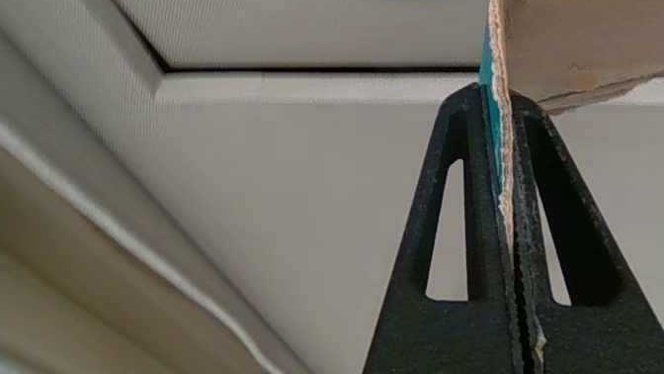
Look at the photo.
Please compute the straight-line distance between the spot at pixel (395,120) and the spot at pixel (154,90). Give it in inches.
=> Around 4.9 inches.
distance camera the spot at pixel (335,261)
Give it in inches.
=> That's 18.8 inches.
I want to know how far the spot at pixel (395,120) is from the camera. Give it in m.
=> Somewhere near 0.315 meters.
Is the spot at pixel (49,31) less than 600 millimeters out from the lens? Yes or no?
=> Yes.
